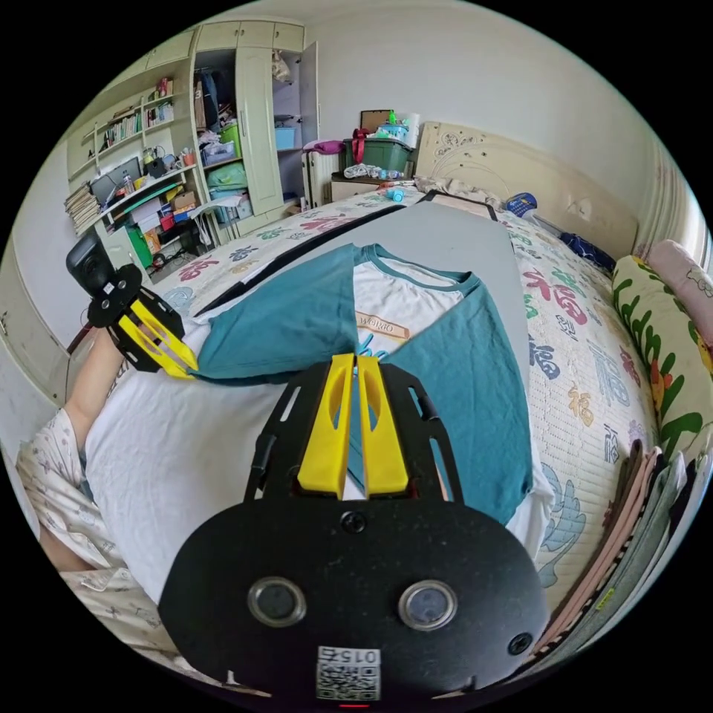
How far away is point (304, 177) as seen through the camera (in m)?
1.689

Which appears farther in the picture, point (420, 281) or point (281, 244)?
point (281, 244)

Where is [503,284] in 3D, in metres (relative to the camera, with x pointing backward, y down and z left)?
(-0.382, -0.174, -0.332)

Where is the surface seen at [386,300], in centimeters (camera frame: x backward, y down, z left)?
(-31.8, -9.6, -5.1)

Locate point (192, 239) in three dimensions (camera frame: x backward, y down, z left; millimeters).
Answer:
(-1485, -1193, 1570)

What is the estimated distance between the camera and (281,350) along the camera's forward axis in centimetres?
25.3

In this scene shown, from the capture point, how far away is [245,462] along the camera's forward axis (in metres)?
0.176

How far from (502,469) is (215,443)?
0.979 ft

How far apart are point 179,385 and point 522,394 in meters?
0.444

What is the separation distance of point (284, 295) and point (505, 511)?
0.403 metres

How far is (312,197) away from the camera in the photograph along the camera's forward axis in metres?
1.816

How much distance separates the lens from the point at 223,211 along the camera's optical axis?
1663mm

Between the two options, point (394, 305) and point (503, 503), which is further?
point (394, 305)

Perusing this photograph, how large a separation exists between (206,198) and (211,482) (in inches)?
96.42

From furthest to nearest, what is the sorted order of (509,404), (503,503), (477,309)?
(477,309)
(509,404)
(503,503)

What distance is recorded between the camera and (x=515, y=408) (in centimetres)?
20.1

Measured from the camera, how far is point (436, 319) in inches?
11.54

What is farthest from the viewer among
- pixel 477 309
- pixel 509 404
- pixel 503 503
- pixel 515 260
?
pixel 515 260

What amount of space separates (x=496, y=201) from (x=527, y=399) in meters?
1.720

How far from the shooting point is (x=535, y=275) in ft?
1.438

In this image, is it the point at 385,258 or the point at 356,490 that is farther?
the point at 385,258

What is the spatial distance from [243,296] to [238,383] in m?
0.180

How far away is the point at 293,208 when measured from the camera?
6.813 feet
